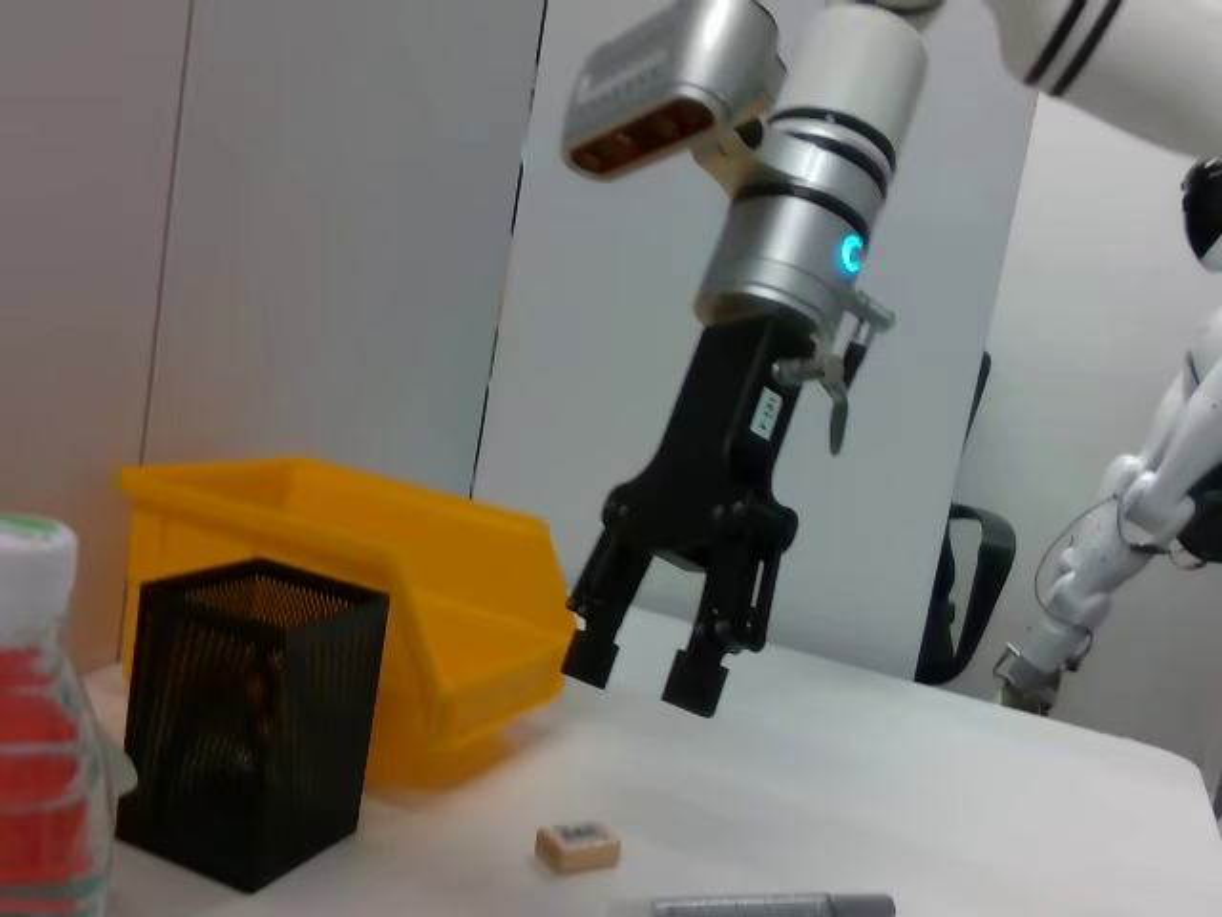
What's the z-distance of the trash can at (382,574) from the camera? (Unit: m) Roughly 0.540 metres.
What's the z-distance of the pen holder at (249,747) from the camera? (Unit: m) Roughly 0.447 metres.
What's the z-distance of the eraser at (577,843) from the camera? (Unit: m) Roughly 0.513 metres.
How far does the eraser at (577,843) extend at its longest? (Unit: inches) Roughly 1.5 inches.
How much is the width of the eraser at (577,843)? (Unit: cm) Roughly 2.1 centimetres.
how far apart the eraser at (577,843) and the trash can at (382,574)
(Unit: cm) Roughly 15.0 centimetres.
